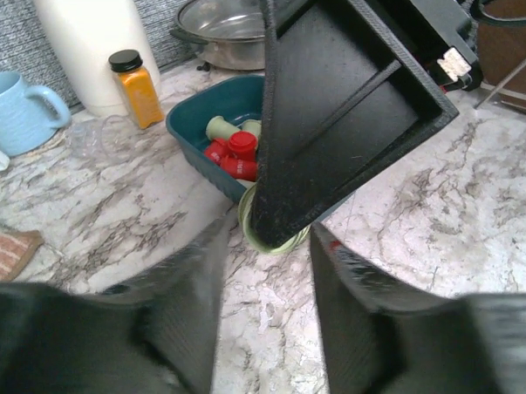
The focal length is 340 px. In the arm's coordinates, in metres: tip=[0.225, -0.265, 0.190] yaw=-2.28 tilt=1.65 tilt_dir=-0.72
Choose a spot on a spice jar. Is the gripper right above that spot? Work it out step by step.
Spice jar: pixel (138, 87)
Going straight down, the gripper lands at: (257, 227)
Offset right in the picture ~ -0.186 m
Offset up in the picture ~ 0.340 m
Picture right, in the arm's axes = (cos(yaw), sin(yaw)) = (cos(-2.28), sin(-2.28)) = (-0.651, -0.759)
Picture up, in the arm's axes = (-sin(yaw), cos(yaw)) = (0.759, -0.651)
Move = offset right * picture right + offset up * picture up = -0.186 * (-0.651, -0.759) + 0.340 * (0.759, -0.651) = (0.379, -0.080) m
Goal = tip + move = (0.225, -0.265) + (0.379, -0.080) = (0.604, -0.345) m
Distance to move = sqrt(0.379**2 + (-0.080)**2) = 0.387 m
Lined up (within 0.02 m)? 0.387 >= 0.02, so no
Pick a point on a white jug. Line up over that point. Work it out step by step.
White jug: pixel (89, 37)
Going straight down, the gripper lands at: (257, 227)
Offset right in the picture ~ -0.241 m
Offset up in the picture ~ 0.370 m
Picture right, in the arm's axes = (cos(yaw), sin(yaw)) = (cos(-2.28), sin(-2.28)) = (-0.651, -0.759)
Picture up, in the arm's axes = (-sin(yaw), cos(yaw)) = (0.759, -0.651)
Move = offset right * picture right + offset up * picture up = -0.241 * (-0.651, -0.759) + 0.370 * (0.759, -0.651) = (0.438, -0.058) m
Goal = tip + move = (0.225, -0.265) + (0.438, -0.058) = (0.663, -0.323) m
Distance to move = sqrt(0.438**2 + (-0.058)**2) = 0.442 m
Lined up before the move (within 0.02 m)? 0.442 >= 0.02, so no
